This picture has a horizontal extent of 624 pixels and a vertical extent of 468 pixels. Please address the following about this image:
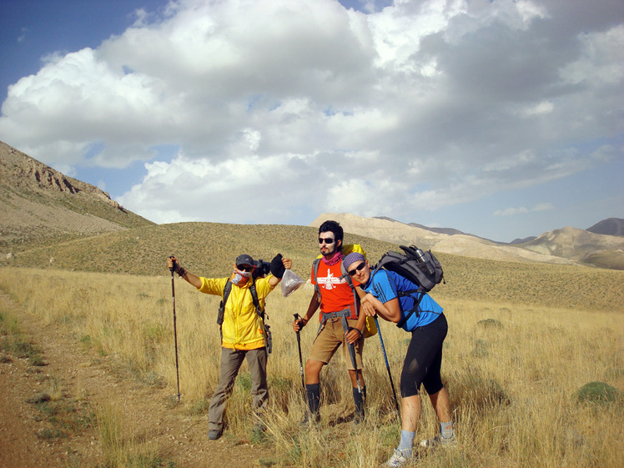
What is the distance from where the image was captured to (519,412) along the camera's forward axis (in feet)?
12.6

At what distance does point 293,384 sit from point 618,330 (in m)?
10.8

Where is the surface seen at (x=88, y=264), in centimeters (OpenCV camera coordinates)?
(-2514, 338, 4234)

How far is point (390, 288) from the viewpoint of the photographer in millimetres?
3156

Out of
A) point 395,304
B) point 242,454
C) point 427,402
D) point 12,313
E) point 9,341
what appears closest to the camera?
point 395,304

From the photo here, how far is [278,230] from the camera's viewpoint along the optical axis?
71375 mm

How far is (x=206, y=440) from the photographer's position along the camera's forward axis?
399 cm

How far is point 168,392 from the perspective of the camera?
214 inches

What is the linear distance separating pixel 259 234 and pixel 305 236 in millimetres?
8743

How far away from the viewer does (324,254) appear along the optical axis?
4.20 metres

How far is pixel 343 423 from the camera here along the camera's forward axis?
440cm

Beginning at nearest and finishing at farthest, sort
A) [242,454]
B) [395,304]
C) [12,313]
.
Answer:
[395,304]
[242,454]
[12,313]

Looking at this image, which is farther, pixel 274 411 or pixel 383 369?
pixel 383 369

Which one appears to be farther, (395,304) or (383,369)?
(383,369)

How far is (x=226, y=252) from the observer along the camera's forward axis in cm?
5188

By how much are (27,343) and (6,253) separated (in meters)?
56.0

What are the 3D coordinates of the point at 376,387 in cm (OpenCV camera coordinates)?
(86, 205, 501)

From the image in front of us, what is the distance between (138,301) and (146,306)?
1200mm

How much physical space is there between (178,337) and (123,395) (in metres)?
2.43

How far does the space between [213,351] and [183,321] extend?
2.85 m

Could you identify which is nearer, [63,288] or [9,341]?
[9,341]

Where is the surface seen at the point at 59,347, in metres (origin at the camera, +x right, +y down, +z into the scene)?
(-5.05, 2.27, 7.52)

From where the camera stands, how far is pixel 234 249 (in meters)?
53.7
